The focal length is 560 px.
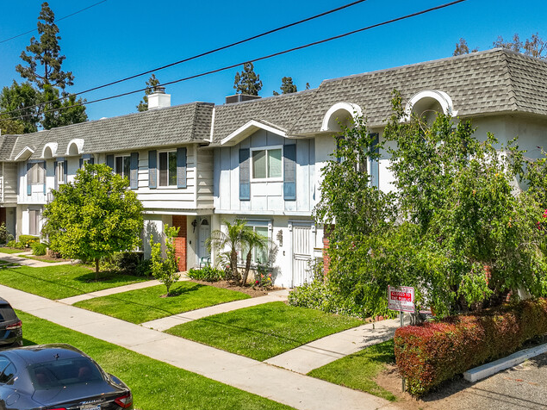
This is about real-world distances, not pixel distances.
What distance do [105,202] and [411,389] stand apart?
15.9 m

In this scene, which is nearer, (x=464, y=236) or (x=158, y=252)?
(x=464, y=236)

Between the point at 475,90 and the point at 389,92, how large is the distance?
2.87 metres

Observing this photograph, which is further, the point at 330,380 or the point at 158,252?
the point at 158,252

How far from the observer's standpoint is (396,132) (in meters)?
11.4

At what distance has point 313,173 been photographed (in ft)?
62.2

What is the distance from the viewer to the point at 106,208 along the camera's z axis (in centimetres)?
2258

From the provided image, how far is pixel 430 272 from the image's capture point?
986 centimetres

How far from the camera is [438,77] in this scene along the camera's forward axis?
1498 centimetres

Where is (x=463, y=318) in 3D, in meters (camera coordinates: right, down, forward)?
(3.78, 2.24, 10.87)

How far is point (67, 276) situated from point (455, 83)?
18107mm

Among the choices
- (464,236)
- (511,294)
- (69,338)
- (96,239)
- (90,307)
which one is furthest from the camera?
(96,239)

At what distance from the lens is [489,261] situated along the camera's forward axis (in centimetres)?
1068

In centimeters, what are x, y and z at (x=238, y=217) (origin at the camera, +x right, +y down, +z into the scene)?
(-137, 48, 2228)

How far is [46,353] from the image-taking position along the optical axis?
901cm

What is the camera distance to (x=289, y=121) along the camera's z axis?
19.5m

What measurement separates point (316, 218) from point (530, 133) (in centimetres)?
684

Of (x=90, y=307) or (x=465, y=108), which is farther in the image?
(x=90, y=307)

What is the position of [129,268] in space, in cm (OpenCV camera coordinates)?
(-627, 275, 2517)

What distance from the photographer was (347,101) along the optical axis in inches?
680

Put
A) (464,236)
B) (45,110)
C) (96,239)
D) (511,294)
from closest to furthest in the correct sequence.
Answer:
(464,236)
(511,294)
(96,239)
(45,110)

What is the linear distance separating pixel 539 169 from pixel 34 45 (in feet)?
186

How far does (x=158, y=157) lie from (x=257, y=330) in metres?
12.2
